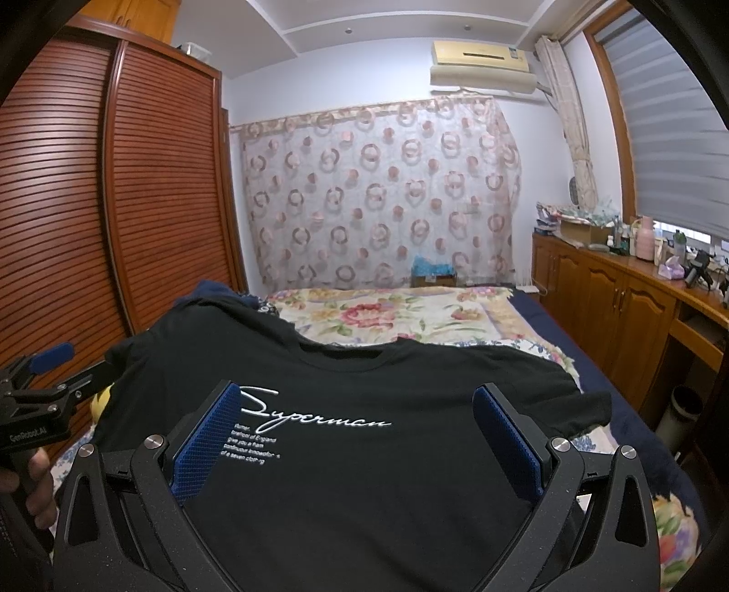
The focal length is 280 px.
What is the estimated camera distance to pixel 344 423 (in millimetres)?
297

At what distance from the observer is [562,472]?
0.05 metres

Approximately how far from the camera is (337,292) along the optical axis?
1622 mm

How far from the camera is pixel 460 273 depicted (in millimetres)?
2119

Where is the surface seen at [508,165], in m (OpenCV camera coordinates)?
(1.167, -1.054, 1.761)

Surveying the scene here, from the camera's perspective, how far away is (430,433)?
0.881 ft

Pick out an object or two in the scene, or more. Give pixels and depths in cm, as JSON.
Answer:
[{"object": "floral cover", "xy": [392, 314], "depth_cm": 129.0}, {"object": "black T-shirt", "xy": [365, 478], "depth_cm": 22.3}]

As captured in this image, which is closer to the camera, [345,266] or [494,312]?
[494,312]

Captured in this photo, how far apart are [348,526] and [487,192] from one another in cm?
220.3

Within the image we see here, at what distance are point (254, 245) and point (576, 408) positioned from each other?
2.44 metres

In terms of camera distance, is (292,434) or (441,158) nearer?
(292,434)

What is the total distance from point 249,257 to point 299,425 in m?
2.29

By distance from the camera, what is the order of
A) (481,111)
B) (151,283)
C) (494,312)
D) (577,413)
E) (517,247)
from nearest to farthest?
(577,413)
(151,283)
(494,312)
(481,111)
(517,247)

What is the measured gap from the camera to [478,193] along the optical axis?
187.8 cm

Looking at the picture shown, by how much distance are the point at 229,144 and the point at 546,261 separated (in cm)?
275.9

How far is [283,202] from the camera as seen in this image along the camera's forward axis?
213.5cm

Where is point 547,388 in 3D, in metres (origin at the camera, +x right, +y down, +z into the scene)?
(0.239, 0.108, 0.282)

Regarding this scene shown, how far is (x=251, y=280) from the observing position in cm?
241.6
